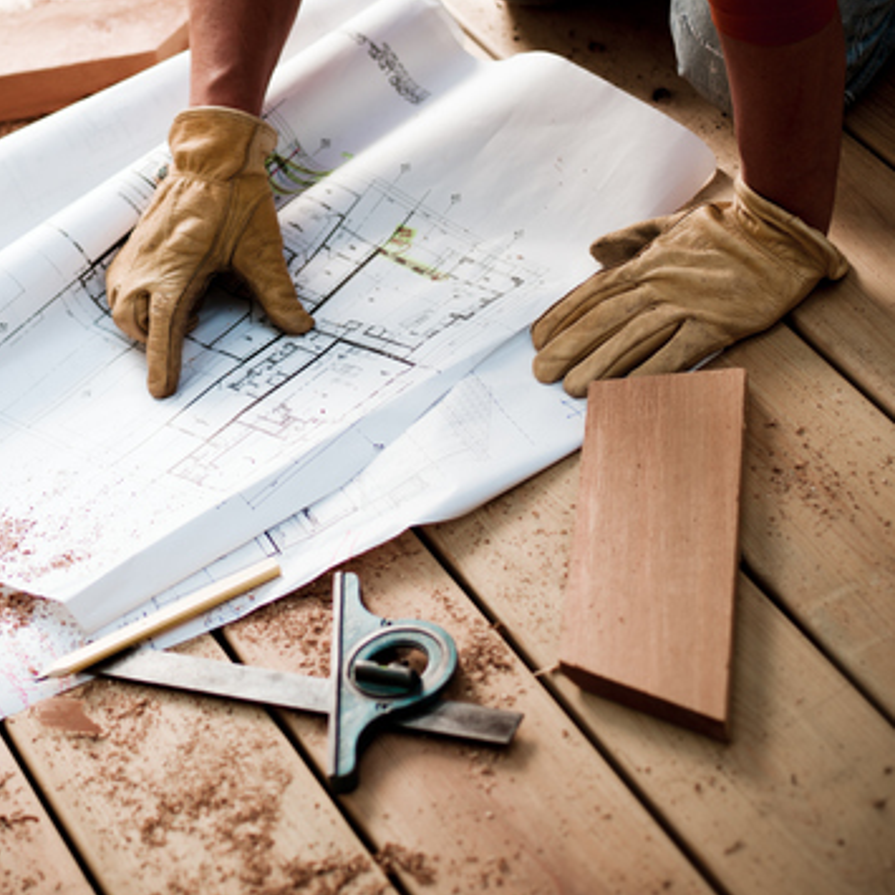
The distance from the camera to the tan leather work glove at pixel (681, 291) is five feet.
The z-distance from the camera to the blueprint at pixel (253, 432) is five feet.
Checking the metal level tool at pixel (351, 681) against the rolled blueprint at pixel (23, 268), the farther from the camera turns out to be the rolled blueprint.
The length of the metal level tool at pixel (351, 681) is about one foot.
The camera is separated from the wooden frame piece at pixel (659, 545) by five feet.
